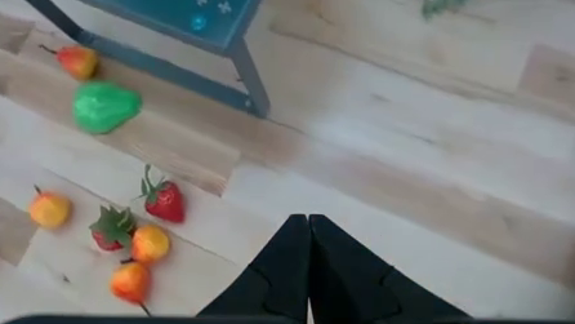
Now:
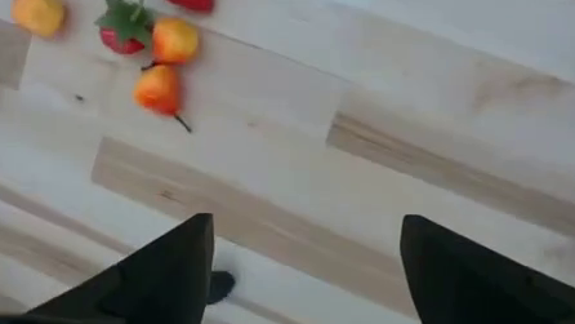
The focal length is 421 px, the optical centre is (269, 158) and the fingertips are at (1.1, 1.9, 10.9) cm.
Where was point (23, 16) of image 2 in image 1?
[36, 214]
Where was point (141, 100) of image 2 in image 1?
[114, 290]
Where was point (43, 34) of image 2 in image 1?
[48, 227]
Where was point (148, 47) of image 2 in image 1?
[128, 247]
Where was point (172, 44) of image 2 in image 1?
[145, 248]
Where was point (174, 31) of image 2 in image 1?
[149, 239]
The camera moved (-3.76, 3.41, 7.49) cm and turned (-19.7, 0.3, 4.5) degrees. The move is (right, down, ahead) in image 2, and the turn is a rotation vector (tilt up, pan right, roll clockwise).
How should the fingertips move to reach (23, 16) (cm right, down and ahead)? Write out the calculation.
Same point in image 1: (36, 214)
Lens distortion: small
With the camera's turn undone = (36, 214) rotated by (19.7, -0.3, -4.5) degrees = (31, 86)
Parallax in y = 86 - 16 = 70 px
Pixels from centre = 86 - 158 = -72 px
Depth = (focal length * move down - pixels from centre * move ahead) / parallax = (421 * 3.41 - (-72) * 7.49) / 70 = (1435.61 - (-539.28)) / 70 = 1974.89 / 70 = 28.2 cm
Right of the camera ≈ -16.6 cm
Down from the camera ≈ -9.7 cm
From the fingertips = (right, down, depth) - fingertips = (-16.6, -9.7, 28.2) - (1.1, 1.9, 10.9) = (-17.7, -11.6, 17.3) cm
Is that point where the fingertips would close? no
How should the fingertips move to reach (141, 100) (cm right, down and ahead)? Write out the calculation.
Same point in image 1: (114, 290)
Lens distortion: small
With the camera's turn undone = (114, 290) rotated by (19.7, -0.3, -4.5) degrees = (124, 153)
Parallax in y = 153 - 100 = 53 px
Pixels from centre = 153 - 158 = -5 px
Depth = (focal length * move down - pixels from centre * move ahead) / parallax = (421 * 3.41 - (-5) * 7.49) / 53 = (1435.61 - (-37.45)) / 53 = 1473.06 / 53 = 27.8 cm
Right of the camera = (x - centre x) * depth / focal length = (141 - 269) * 27.8 / 421 = -8.5 cm
Down from the camera = (y - centre y) * depth / focal length = (100 - 158) * 27.8 / 421 = -3.8 cm
From the fingertips = (right, down, depth) - fingertips = (-8.5, -3.8, 27.8) - (1.1, 1.9, 10.9) = (-9.6, -5.7, 16.9) cm
Is that point where the fingertips would close? no
